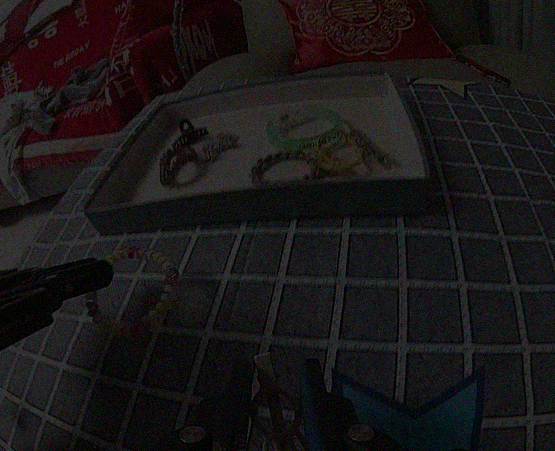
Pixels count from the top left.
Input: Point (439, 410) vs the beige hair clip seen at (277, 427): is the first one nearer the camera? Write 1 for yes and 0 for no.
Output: 0
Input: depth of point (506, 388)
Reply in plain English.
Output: 13.4 cm.
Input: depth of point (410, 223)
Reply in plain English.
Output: About 22.7 cm.
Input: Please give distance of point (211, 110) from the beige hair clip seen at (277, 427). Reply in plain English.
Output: Approximately 38.9 cm.
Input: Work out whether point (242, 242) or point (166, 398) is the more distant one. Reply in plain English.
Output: Farther: point (242, 242)
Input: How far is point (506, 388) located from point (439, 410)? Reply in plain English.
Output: Approximately 4.3 cm.
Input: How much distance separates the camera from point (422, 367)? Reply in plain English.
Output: The camera is 15.6 cm from point (422, 367).
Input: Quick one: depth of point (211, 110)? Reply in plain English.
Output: Its depth is about 41.3 cm.
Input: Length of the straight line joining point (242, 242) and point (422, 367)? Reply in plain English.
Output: That's roughly 15.1 cm.
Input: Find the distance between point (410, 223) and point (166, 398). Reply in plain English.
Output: approx 20.1 cm
